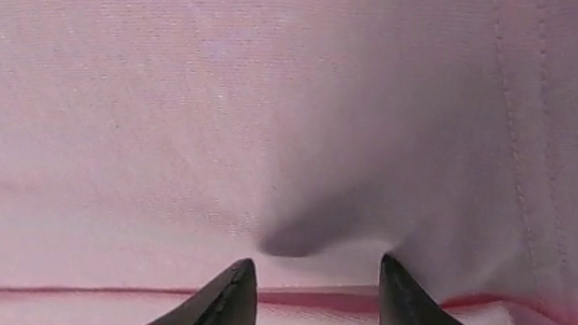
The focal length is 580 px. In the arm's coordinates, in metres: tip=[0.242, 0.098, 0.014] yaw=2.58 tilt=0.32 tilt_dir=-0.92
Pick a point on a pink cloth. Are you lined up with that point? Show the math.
Pink cloth: pixel (143, 71)
Spot straight below the gripper: (320, 262)
Error right in the picture ~ -0.040 m
Error up in the picture ~ 0.050 m
Picture right, in the arm's axes = (cos(yaw), sin(yaw)) = (cos(2.58), sin(2.58)) = (-0.846, 0.533)
Picture up, in the arm's axes = (-sin(yaw), cos(yaw)) = (-0.533, -0.846)
Move = error right * picture right + error up * picture up = -0.040 * (-0.846, 0.533) + 0.050 * (-0.533, -0.846) = (0.007, -0.064) m
New position = tip + move = (0.242, 0.098) + (0.007, -0.064) = (0.249, 0.034) m
Distance to move = sqrt(0.007**2 + (-0.064)**2) = 0.064 m
Lined up (within 0.02 m)? 0.064 >= 0.02, so no
